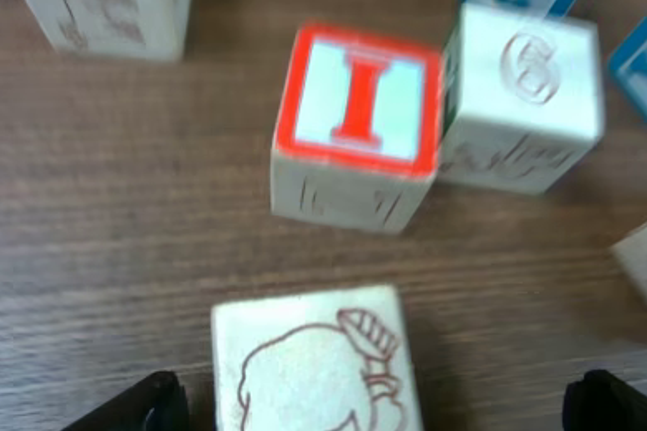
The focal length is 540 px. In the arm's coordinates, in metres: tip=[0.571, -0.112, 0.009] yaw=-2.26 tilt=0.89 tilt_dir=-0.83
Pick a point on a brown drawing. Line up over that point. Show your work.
Brown drawing: at (324, 418)
Spot straight below the gripper: (379, 400)
Gap right in the picture ≈ -0.010 m
Gap up in the picture ≈ -0.003 m
Picture right, in the arm's axes = (cos(yaw), sin(yaw)) = (cos(-2.26), sin(-2.26)) = (-0.636, -0.772)
Picture up, in the arm's axes = (-sin(yaw), cos(yaw)) = (0.772, -0.636)
Move = gap right × picture right + gap up × picture up = -0.010 × (-0.636, -0.772) + (-0.003) × (0.772, -0.636) = (0.004, 0.010) m
Goal = tip + move = (0.571, -0.112) + (0.004, 0.010) = (0.575, -0.102) m
Distance to move = √(0.004² + 0.010²) = 0.011 m
Lined up to begin with (within 0.02 m)? 0.011 < 0.02, so yes
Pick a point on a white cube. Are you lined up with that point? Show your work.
White cube: at (523, 106)
Spot straight below the gripper: (379, 400)
Gap right in the picture ≈ 0.026 m
Gap up in the picture ≈ 0.055 m
Picture right, in the arm's axes = (cos(yaw), sin(yaw)) = (cos(-2.26), sin(-2.26)) = (-0.636, -0.772)
Picture up, in the arm's axes = (-sin(yaw), cos(yaw)) = (0.772, -0.636)
Move = gap right × picture right + gap up × picture up = 0.026 × (-0.636, -0.772) + 0.055 × (0.772, -0.636) = (0.026, -0.055) m
Goal = tip + move = (0.571, -0.112) + (0.026, -0.055) = (0.597, -0.167) m
Distance to move = √(0.026² + (-0.055)²) = 0.061 m
Lined up (within 0.02 m)? 0.061 ≥ 0.02, so no
